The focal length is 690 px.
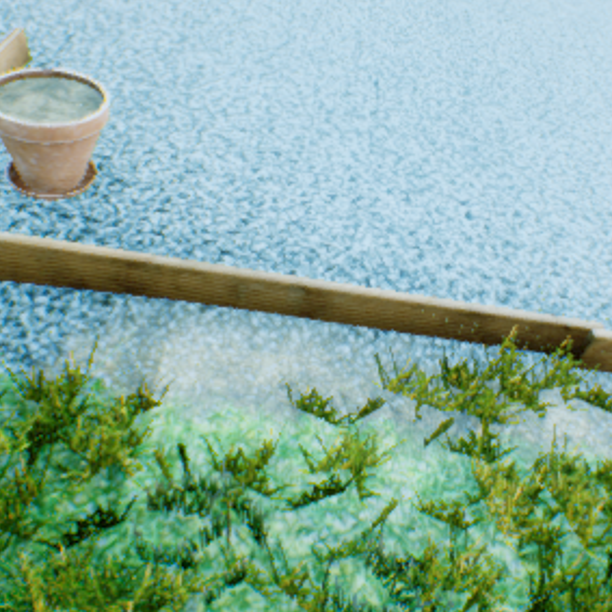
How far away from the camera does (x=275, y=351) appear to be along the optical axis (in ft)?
10.0

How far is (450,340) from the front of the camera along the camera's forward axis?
3.17 meters

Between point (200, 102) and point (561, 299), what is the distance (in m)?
2.34

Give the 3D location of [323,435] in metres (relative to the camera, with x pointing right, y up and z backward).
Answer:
(0.09, -0.48, -2.82)

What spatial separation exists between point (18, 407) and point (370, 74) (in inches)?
127

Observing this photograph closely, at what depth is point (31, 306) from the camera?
120 inches

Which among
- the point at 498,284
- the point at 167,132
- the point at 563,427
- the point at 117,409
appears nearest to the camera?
the point at 117,409

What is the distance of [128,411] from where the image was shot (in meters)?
2.66

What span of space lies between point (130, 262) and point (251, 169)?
3.26ft

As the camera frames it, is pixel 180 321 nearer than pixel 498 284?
Yes

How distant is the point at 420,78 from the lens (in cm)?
475

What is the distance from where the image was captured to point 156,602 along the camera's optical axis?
2267mm

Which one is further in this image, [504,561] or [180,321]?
[180,321]

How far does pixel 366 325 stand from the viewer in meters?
3.13

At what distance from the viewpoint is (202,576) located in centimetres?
229

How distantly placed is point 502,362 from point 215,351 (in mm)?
1276

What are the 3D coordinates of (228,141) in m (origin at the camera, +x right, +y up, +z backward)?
(-0.41, 0.92, -3.80)

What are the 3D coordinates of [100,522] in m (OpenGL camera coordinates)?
(-0.62, -0.66, -2.43)

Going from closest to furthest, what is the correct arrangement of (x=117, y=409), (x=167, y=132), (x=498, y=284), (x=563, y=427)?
(x=117, y=409)
(x=563, y=427)
(x=498, y=284)
(x=167, y=132)

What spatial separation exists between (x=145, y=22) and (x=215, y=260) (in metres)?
2.47

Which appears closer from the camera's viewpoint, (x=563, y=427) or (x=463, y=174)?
(x=563, y=427)

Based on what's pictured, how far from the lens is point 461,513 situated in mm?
2558

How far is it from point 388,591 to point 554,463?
85 cm
